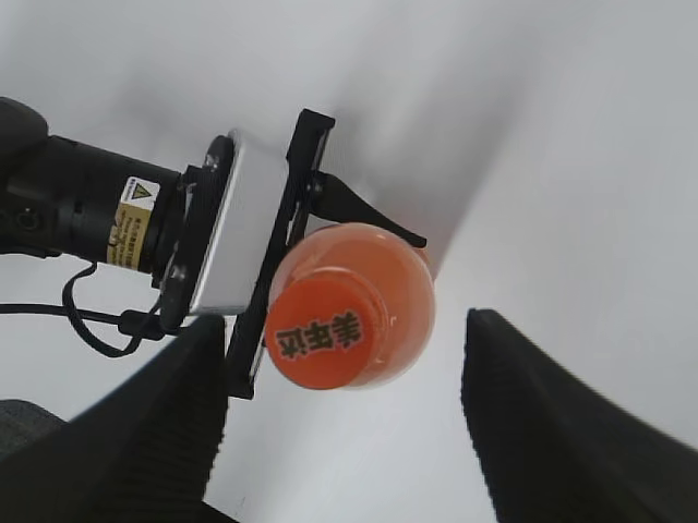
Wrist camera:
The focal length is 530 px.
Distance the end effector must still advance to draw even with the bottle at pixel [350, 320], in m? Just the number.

0.014

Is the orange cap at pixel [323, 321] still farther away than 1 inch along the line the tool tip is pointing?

no

